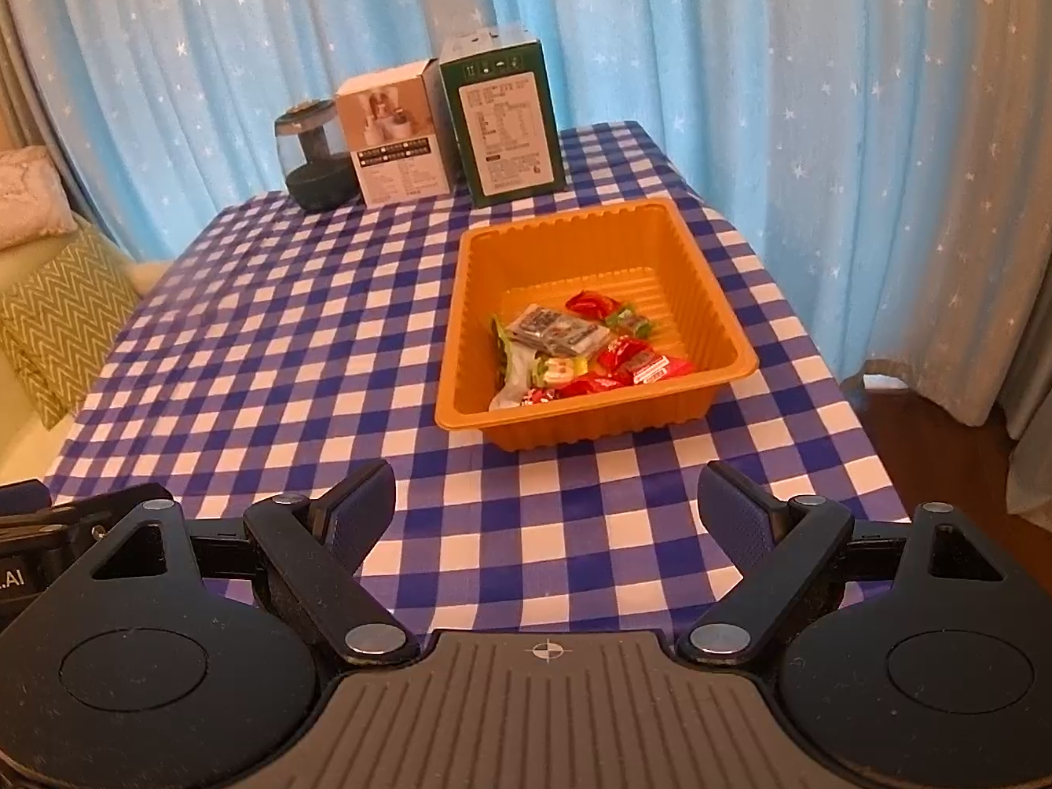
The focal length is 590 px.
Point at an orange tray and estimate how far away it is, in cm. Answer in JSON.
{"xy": [633, 251], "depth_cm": 59.7}
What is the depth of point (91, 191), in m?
1.331
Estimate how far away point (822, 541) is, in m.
0.077
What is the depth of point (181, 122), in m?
1.158
